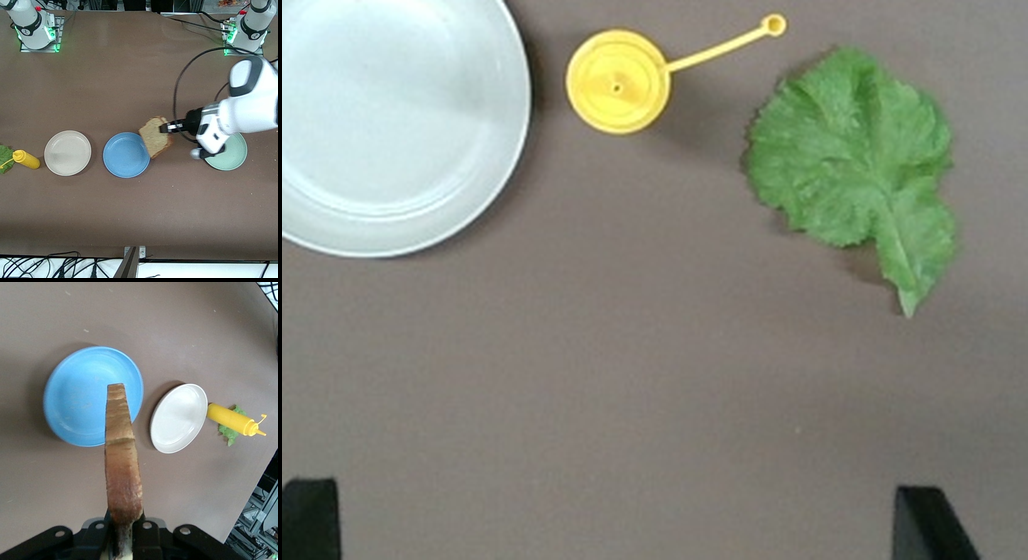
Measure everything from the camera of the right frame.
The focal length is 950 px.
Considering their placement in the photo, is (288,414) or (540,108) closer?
(540,108)

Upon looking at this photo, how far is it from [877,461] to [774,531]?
83 mm

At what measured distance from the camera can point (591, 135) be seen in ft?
1.899

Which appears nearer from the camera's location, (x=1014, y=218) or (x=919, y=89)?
(x=919, y=89)

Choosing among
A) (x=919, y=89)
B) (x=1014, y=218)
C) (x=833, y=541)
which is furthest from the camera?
(x=833, y=541)

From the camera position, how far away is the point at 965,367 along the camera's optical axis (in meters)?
0.621

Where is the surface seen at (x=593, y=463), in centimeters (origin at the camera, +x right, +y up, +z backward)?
(-3.9, -11.7, -63.6)

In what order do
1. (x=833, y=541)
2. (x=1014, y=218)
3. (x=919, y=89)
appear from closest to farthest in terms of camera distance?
(x=919, y=89)
(x=1014, y=218)
(x=833, y=541)

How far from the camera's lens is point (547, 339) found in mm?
614

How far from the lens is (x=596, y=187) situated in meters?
0.588

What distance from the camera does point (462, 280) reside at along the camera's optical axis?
0.603 m

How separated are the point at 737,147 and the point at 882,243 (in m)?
0.106

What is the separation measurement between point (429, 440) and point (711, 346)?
0.629ft

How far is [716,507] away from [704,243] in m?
0.179

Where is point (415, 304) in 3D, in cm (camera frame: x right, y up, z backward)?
(-15.0, -1.4, -60.7)

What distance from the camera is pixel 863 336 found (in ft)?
2.017

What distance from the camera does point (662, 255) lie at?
0.600m

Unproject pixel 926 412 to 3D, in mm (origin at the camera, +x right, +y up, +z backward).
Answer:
(178, -85, -629)

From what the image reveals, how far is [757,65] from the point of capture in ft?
1.865

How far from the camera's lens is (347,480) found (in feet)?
2.096

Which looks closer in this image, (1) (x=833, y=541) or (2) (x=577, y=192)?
(2) (x=577, y=192)

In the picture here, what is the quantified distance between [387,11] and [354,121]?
70 millimetres

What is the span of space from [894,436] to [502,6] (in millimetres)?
370
